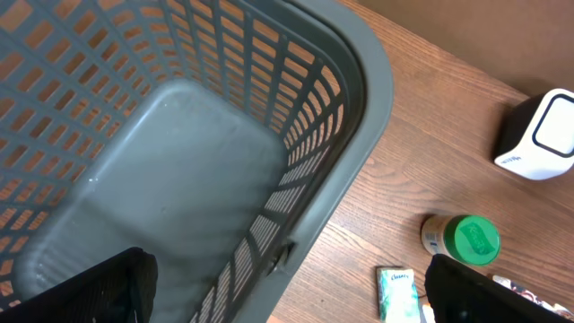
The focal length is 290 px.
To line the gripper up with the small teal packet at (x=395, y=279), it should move sixteen centimetres right and twenty-seven centimetres down.
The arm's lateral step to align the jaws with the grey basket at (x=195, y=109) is fourteen centimetres left.
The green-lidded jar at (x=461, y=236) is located thirty-seven centimetres from the end effector's fingertips.
